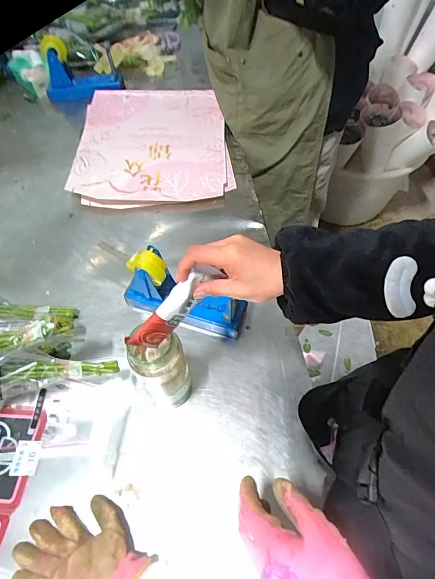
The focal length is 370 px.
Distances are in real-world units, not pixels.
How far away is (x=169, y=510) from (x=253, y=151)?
2.520 ft

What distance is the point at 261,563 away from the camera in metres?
0.292

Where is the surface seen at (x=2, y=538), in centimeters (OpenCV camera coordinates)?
(-26.9, 31.2, 45.9)

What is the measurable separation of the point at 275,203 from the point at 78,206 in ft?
1.654

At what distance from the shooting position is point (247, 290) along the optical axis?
1.248 ft

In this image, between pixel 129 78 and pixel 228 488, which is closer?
pixel 228 488

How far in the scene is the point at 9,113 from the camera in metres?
0.960

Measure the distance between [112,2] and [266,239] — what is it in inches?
33.10

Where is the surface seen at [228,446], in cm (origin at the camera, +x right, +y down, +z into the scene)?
(1.6, 22.4, 52.4)

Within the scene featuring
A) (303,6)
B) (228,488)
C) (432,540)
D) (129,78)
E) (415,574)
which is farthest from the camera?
(129,78)

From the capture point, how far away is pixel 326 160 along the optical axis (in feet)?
3.114

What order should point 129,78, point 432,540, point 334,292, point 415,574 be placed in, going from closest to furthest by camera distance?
point 432,540, point 415,574, point 334,292, point 129,78

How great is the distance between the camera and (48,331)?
479 millimetres

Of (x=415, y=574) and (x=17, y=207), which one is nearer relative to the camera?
(x=415, y=574)

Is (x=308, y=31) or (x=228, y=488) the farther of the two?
(x=308, y=31)

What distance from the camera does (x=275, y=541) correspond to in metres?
0.290

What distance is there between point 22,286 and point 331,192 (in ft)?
3.830

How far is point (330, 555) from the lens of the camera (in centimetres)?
28.2

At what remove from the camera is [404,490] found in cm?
26.2

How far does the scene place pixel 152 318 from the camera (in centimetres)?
40.9

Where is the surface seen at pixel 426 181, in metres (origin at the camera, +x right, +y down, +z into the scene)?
(1.043, -0.539, 1.829)

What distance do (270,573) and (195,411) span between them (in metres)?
0.274

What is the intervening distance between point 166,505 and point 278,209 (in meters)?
0.761
